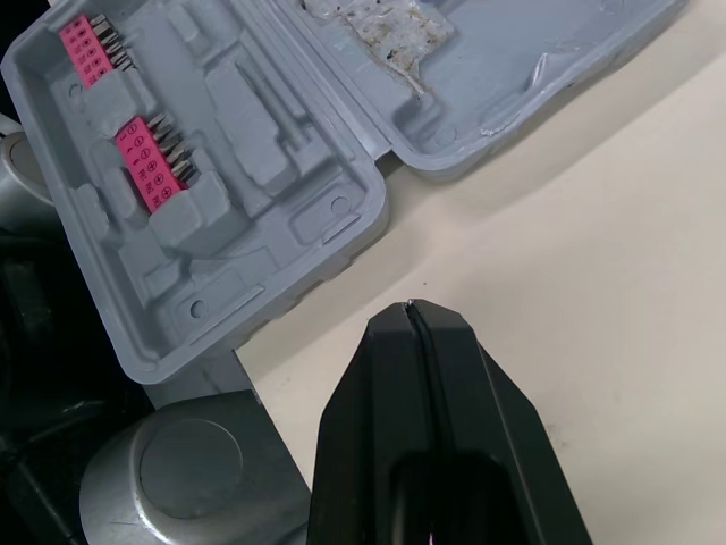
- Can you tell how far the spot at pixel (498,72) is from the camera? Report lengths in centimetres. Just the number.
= 16.2
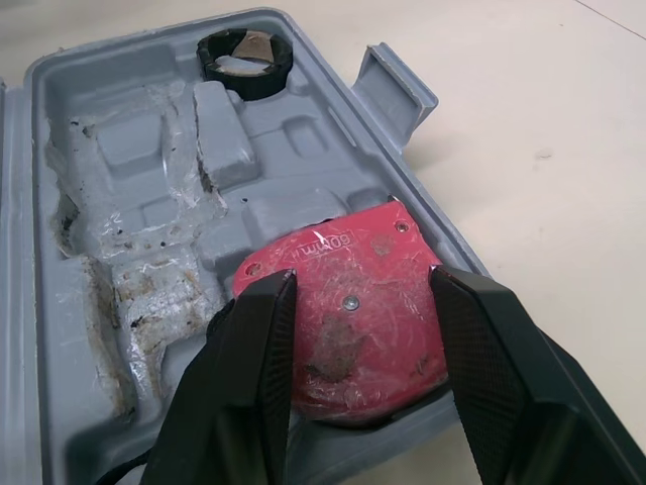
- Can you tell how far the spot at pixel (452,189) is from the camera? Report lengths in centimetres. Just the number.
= 15.7
